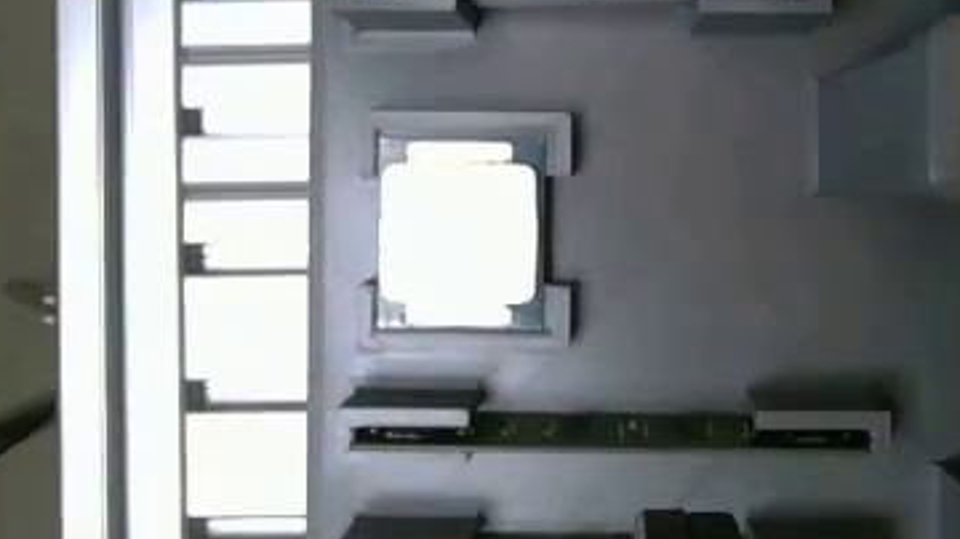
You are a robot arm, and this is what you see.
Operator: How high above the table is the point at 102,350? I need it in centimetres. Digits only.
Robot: 0.0
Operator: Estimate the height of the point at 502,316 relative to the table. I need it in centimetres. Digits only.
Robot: 1.8
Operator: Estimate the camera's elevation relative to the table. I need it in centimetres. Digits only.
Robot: 30.4
